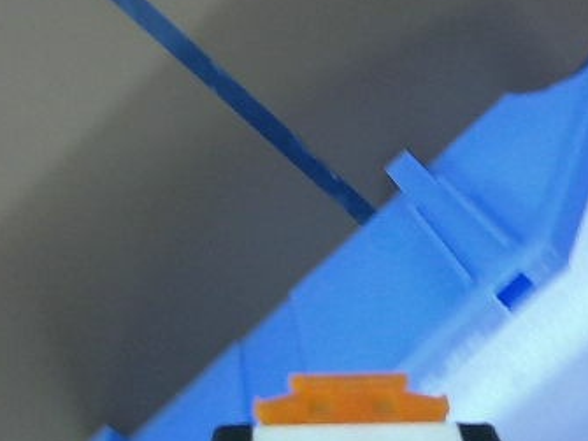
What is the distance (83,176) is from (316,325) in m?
0.121

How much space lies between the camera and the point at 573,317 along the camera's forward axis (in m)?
0.373

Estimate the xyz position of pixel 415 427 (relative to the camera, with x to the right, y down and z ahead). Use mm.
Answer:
(22, 37, 149)

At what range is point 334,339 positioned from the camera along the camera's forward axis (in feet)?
1.038

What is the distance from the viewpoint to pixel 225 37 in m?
0.342

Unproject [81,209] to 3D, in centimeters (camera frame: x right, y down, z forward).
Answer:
(-9.4, -0.5, 36.0)

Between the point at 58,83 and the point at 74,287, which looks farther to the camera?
the point at 74,287

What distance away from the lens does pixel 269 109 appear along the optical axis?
13.97 inches

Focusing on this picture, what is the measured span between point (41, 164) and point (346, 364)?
159mm

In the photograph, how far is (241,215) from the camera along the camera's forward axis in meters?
0.369

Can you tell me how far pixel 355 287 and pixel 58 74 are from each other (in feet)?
0.501

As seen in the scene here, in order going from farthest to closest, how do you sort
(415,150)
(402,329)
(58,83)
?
(415,150), (58,83), (402,329)

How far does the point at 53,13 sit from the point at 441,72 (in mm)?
168

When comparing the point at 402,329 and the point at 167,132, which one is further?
the point at 167,132

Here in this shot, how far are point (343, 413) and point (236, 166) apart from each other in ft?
0.702

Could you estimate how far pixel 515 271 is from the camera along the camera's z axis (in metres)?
0.245

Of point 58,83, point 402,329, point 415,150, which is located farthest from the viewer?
point 415,150

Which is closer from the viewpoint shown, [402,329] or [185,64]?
[402,329]

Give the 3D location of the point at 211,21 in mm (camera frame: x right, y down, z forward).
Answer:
(-35, -84, 339)

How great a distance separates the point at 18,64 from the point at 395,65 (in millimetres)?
161

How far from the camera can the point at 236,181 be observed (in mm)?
364

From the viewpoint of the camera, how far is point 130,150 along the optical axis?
0.354m

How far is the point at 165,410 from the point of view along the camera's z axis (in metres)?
0.394
